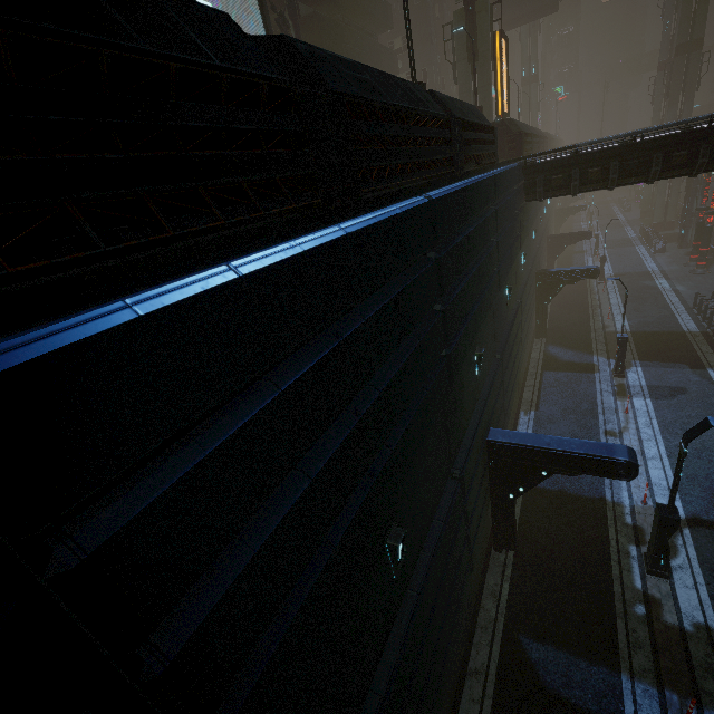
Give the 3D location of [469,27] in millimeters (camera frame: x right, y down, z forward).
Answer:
(6968, -20489, 22188)

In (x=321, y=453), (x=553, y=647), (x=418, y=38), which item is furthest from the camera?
(x=418, y=38)

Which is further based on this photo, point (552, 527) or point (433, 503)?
point (552, 527)

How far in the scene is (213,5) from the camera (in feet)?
45.9

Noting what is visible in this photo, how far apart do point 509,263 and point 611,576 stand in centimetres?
1079

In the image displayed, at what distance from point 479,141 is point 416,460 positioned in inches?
437

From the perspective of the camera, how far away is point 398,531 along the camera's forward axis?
532 centimetres

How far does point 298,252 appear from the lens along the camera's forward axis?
2.97m

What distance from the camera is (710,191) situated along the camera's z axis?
40.0m

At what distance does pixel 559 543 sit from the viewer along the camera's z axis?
12320mm

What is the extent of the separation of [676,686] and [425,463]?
9033mm

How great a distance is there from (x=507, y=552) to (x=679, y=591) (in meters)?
4.64

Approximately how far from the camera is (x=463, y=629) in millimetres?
9883

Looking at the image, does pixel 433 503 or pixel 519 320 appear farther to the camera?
pixel 519 320

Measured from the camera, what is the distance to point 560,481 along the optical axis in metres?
14.6

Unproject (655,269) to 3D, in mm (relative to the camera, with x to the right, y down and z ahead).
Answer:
(28239, -8287, 33781)

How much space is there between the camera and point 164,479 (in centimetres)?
208

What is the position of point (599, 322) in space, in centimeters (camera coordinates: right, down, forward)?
(1794, -252, 2639)

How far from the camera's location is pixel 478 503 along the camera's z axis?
32.6 feet

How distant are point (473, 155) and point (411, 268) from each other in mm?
7758

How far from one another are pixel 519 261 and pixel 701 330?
14.8 metres

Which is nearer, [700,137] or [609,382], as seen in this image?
[700,137]

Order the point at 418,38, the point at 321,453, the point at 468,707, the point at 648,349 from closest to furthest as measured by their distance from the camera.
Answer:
the point at 321,453 < the point at 468,707 < the point at 648,349 < the point at 418,38
